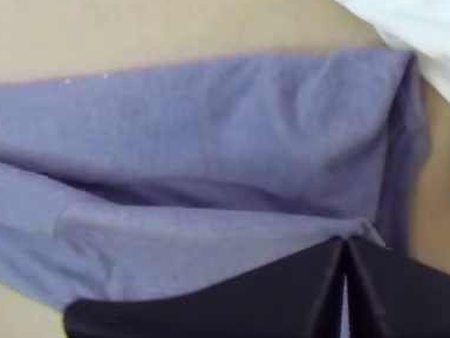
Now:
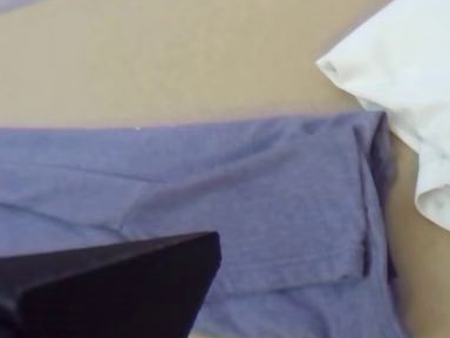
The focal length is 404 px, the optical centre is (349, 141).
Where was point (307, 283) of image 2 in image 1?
hidden
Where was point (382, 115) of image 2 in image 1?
[411, 57]
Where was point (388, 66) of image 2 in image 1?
out of view
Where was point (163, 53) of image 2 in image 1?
out of view
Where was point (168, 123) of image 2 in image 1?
[105, 72]
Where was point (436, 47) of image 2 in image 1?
out of view
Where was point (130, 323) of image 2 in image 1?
on the gripper
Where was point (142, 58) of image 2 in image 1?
out of view
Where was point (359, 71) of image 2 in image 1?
out of view
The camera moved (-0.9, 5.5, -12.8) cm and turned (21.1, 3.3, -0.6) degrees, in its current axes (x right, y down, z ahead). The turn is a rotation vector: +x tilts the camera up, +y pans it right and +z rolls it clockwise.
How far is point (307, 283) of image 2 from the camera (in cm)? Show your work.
Match in image 1: hidden, so can't triangulate
Depth by eye ≈ 29.1 cm
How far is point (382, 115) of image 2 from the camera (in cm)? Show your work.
Match in image 1: (411, 57)
Lens distortion: small
Corrected for the turn = (411, 57) rotated by (-21.1, -3.3, 0.6) degrees = (387, 208)
Parallax in y = 208 - 115 = 93 px
Pixels from centre = 208 - 141 = 67 px
Depth = (focal length · move down - pixels from centre · move ahead) / parallax = (404 · 5.5 - 67 · (-12.8)) / 93 = (2222 - (-857.6)) / 93 = 3079.6 / 93 = 33.1 cm
